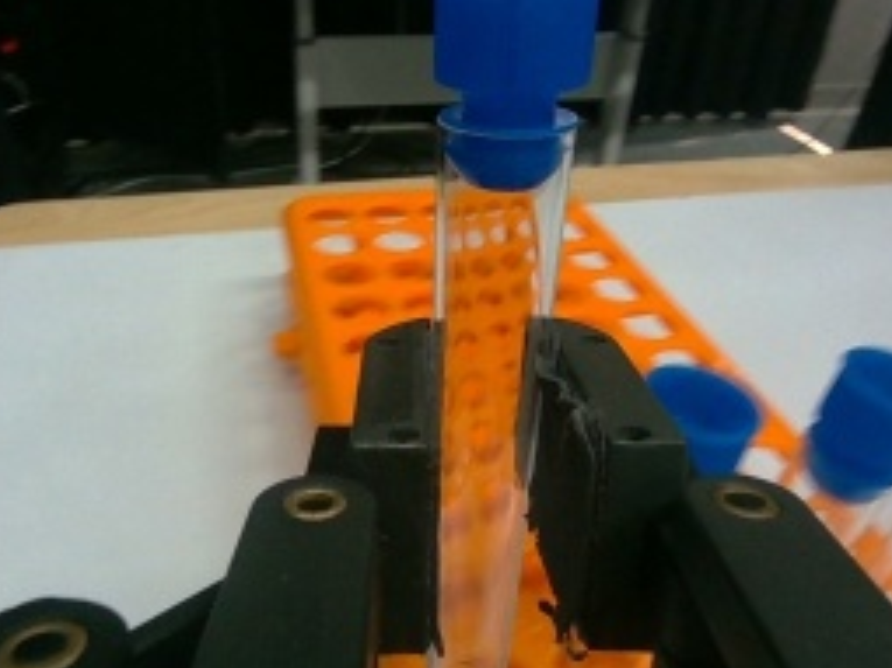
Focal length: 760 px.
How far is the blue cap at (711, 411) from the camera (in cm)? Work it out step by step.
True size ≈ 1.3 cm
Edges: (683, 364), (740, 461)
Apparent size = √((740 - 683)² + (461 - 364)²) = 113 px
Distance from the camera = focal length · true size / apparent size = 760 · 1.3 / 113 = 8.7 cm
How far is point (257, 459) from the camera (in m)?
0.257
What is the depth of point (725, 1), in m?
2.197
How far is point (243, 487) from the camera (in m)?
0.246
